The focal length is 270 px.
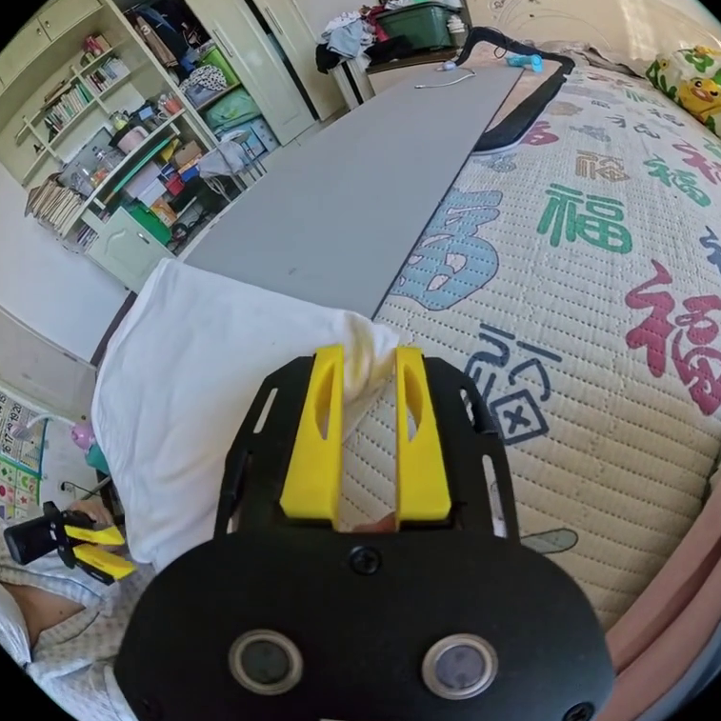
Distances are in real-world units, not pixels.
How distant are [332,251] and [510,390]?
0.21 metres

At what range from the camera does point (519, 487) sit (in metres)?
0.12

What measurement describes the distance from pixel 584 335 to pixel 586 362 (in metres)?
0.02

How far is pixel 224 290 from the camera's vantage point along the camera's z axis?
0.29 meters

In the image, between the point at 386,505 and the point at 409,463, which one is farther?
the point at 386,505

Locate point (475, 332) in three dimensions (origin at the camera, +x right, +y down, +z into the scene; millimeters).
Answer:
(78, -18, 171)

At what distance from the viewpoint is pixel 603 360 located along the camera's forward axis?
0.418 ft

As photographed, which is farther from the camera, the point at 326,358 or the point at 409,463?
the point at 326,358

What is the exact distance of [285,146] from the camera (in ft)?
5.50

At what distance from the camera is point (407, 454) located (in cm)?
7.2

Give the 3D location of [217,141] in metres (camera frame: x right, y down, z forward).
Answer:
(-0.973, -1.461, 1.301)

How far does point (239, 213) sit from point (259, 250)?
16.8cm

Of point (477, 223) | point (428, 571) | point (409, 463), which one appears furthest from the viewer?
point (477, 223)

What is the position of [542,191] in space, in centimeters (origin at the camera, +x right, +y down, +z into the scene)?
(18.2, -16.8, 20.1)

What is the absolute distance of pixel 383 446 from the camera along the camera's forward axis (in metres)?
0.17

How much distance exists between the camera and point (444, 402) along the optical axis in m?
0.09

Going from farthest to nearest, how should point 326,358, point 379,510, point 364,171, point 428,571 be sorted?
point 364,171 > point 379,510 > point 326,358 > point 428,571

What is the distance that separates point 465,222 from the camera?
217mm

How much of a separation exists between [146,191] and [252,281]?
2.05 meters

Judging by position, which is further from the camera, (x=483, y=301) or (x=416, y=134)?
(x=416, y=134)

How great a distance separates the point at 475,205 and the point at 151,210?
2.14m

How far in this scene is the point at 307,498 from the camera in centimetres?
6.2

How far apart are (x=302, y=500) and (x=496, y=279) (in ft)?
0.63
